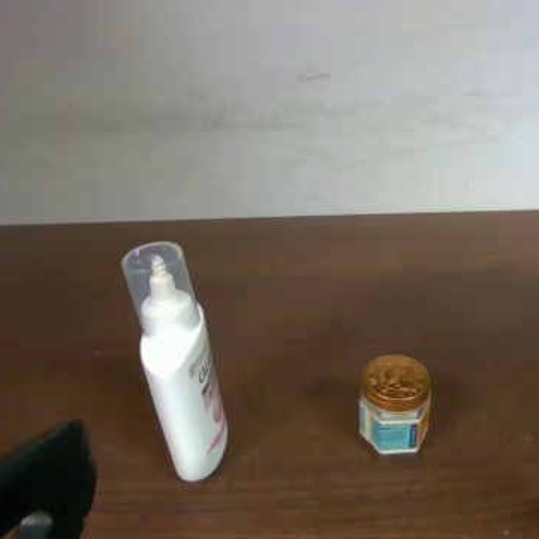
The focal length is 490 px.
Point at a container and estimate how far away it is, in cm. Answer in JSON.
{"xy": [396, 387], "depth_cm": 28.1}
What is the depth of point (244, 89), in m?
0.558
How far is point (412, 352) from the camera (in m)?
0.387
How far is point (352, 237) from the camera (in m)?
0.576
